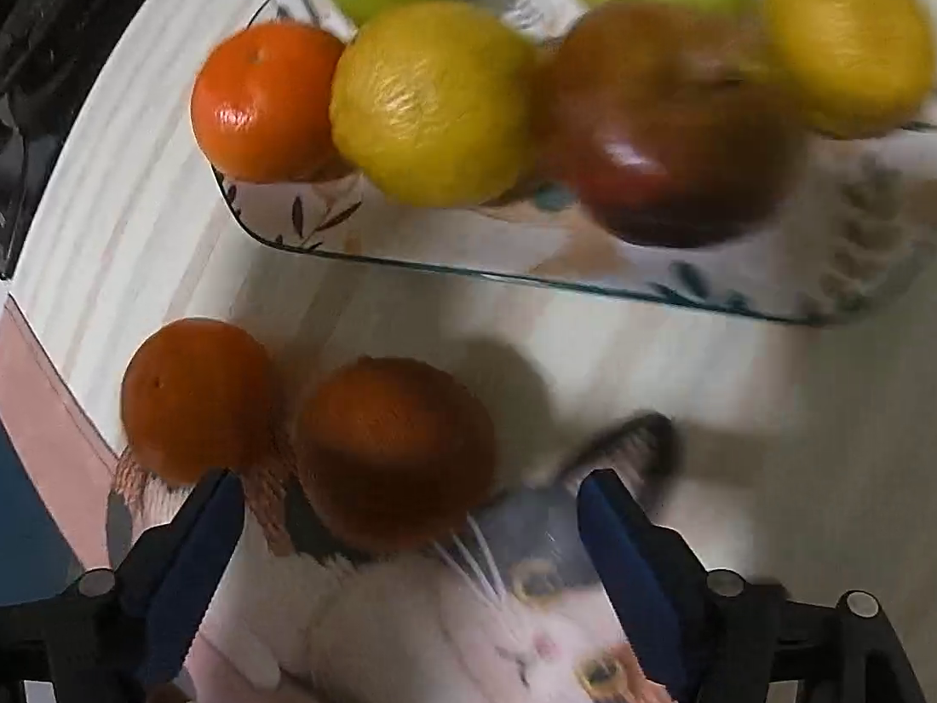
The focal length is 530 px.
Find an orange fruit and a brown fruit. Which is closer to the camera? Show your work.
Orange fruit: pixel (263, 89), depth: about 15.0 cm
Brown fruit: pixel (395, 447), depth: about 12.4 cm
Compare the depths: 12.4 < 15.0
Closer: brown fruit
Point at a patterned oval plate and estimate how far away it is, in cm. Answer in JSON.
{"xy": [778, 278], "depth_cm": 11.5}
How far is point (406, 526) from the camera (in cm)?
13.0
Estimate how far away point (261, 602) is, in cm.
19.2
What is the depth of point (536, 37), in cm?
16.6
